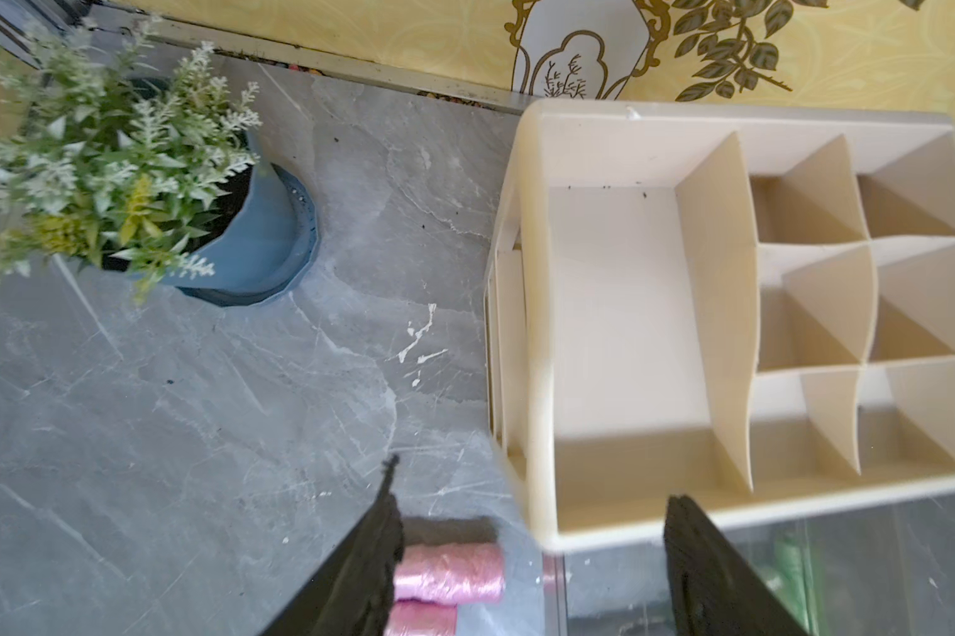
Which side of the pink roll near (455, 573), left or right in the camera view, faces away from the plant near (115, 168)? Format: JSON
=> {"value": "right"}
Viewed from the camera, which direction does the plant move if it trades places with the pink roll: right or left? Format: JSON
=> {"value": "right"}
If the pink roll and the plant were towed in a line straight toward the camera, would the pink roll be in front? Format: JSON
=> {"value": "no"}
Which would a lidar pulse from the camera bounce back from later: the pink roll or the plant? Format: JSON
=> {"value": "the pink roll"}
